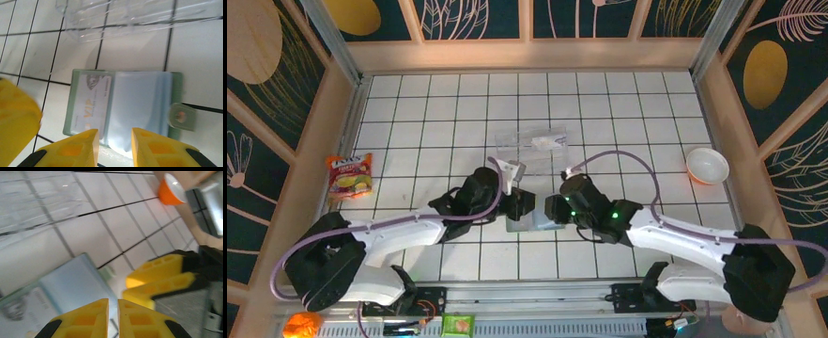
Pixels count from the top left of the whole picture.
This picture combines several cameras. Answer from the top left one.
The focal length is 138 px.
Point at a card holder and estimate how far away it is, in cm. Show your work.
Pixel: (139, 104)
Edges: (118, 152), (125, 71)
Apparent size = sqrt((125 - 118)^2 + (152 - 71)^2) = 81 px
Real size: about 10.2 cm
Distance from the camera = focal length * real size / apparent size = 138 * 10.2 / 81 = 17.4 cm
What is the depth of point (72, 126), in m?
0.208
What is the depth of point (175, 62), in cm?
16.1
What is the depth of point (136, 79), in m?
0.171
